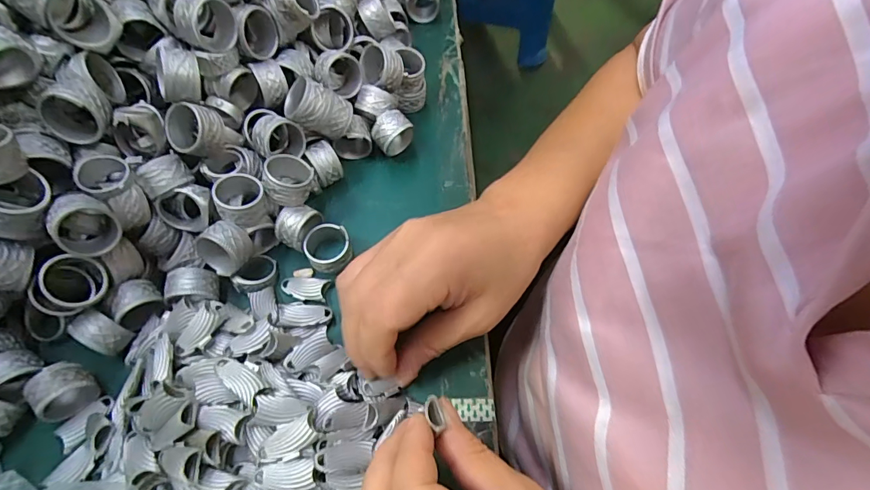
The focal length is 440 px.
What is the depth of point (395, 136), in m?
0.29
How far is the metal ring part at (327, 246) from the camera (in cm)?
27.6
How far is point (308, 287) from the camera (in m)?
0.27
